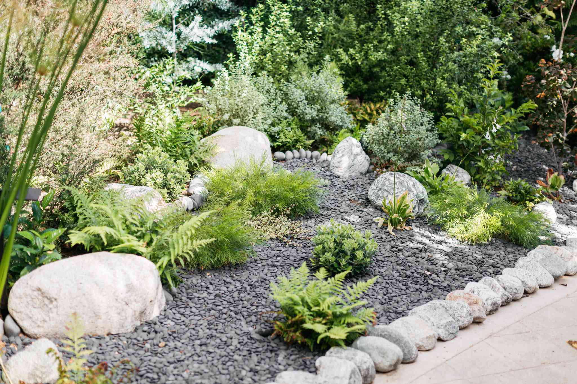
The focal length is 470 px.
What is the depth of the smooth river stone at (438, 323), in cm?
353.1
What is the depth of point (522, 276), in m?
4.250
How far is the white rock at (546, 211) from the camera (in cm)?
562.5
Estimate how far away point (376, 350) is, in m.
3.072
